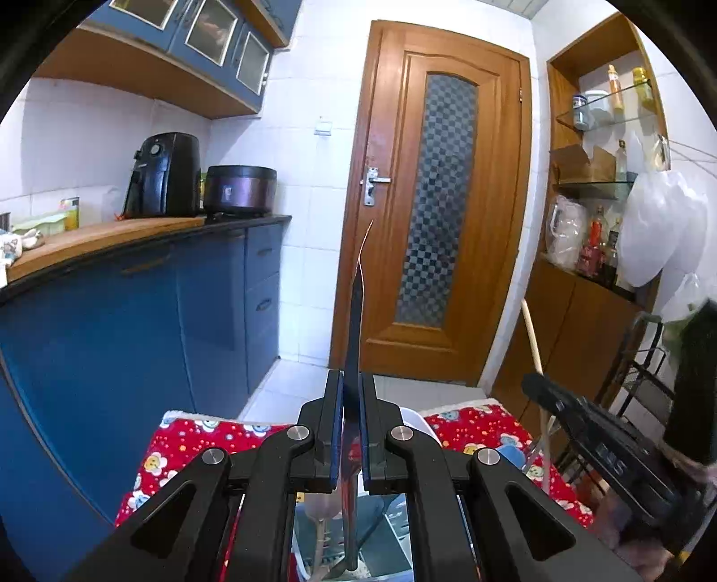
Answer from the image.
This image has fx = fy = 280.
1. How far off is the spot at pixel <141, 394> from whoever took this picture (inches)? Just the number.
18.2
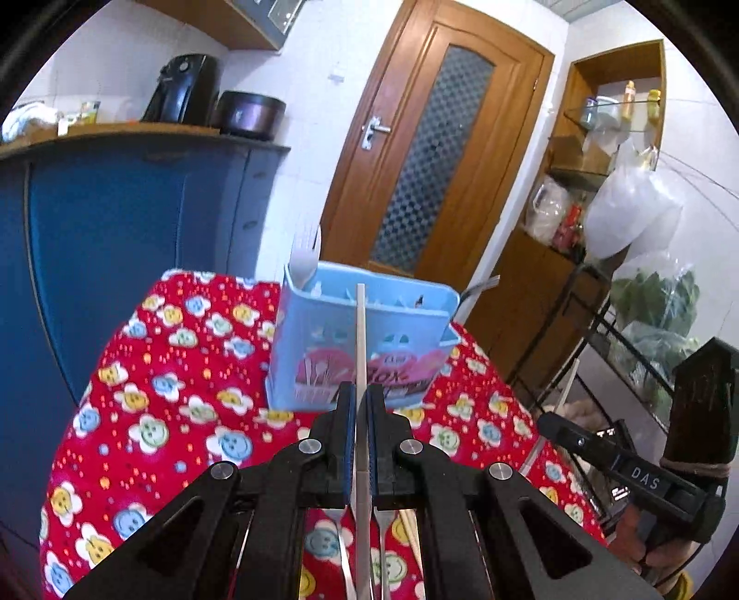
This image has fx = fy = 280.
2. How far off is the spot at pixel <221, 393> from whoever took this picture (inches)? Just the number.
10.4
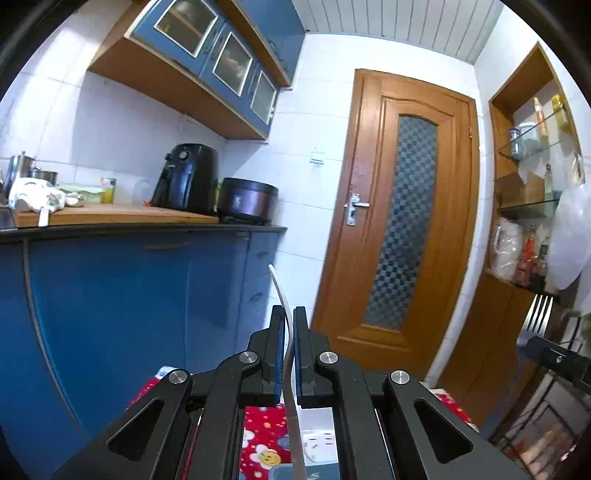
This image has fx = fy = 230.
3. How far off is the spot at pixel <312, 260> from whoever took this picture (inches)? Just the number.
52.8
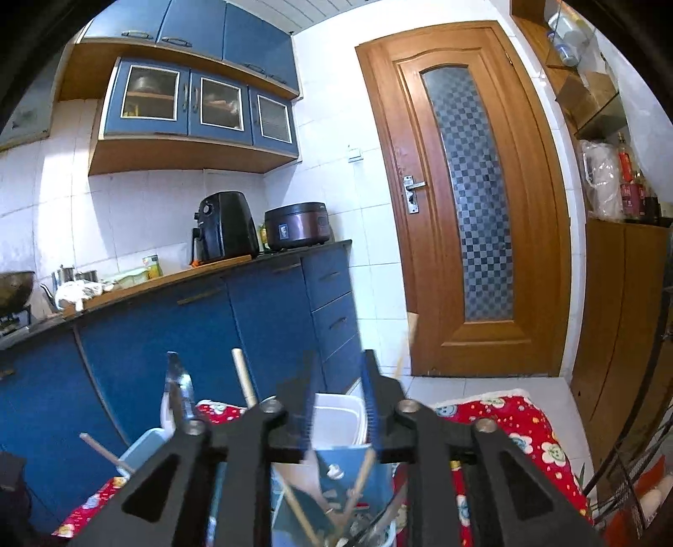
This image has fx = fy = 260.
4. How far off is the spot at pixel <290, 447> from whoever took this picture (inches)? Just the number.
2.5
